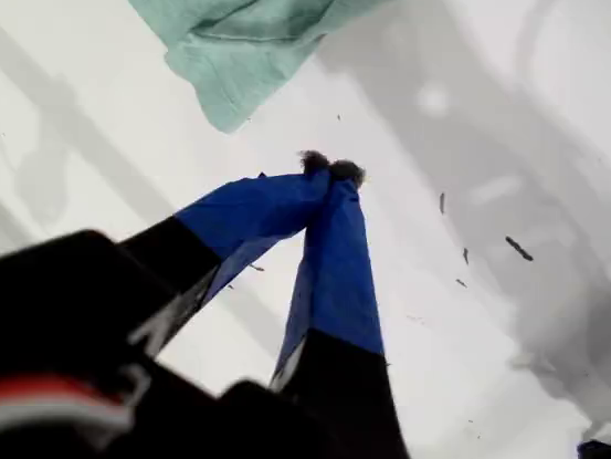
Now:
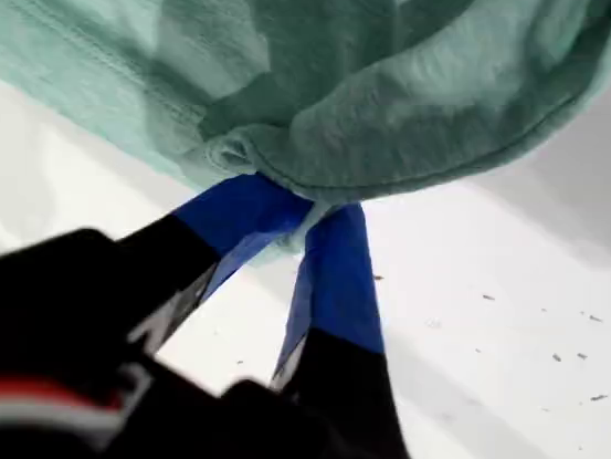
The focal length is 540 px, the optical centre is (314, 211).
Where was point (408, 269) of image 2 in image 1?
[288, 269]
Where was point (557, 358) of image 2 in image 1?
hidden
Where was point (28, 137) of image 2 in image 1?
[61, 156]
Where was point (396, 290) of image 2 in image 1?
[281, 284]
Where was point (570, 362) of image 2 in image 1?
hidden
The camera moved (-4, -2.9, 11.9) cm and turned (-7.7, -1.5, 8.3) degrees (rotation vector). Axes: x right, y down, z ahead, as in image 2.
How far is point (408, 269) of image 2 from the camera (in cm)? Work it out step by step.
Same point in image 1: (288, 269)
Lens distortion: small
With the camera's turn undone = (288, 269) rotated by (7.7, 1.5, -8.3) degrees = (306, 199)
Disparity in x = 306 - 408 = -102 px
Pixels from centre = 306 - 314 = -8 px
Depth = (focal length * move right - pixels from centre * move ahead) / disparity = (540 * (-4) - (-8) * 11.9) / (-102) = (-2160 - (-95.2)) / (-102) = -2064.8 / (-102) = 20.2 cm
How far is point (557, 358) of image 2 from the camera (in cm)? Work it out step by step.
Same point in image 1: hidden, so can't triangulate
Estimated depth ≈ 20.1 cm
